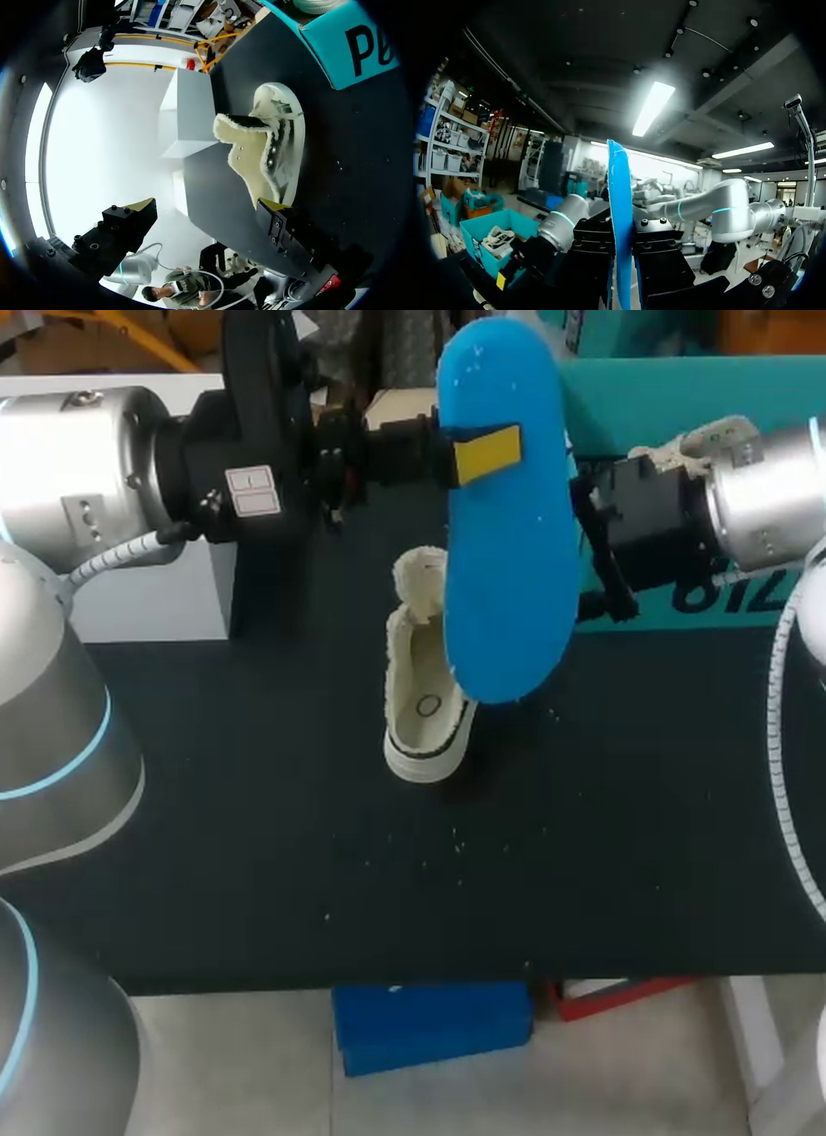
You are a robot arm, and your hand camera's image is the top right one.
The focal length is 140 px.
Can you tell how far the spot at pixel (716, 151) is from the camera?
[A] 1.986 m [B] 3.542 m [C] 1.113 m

B

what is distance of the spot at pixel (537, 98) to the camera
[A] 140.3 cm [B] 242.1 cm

B

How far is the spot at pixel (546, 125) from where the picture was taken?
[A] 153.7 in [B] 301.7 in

A

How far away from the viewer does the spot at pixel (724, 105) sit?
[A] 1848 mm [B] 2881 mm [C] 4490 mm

A

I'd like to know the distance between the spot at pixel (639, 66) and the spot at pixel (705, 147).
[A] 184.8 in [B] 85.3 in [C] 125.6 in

C

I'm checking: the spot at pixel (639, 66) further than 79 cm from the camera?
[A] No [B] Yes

B

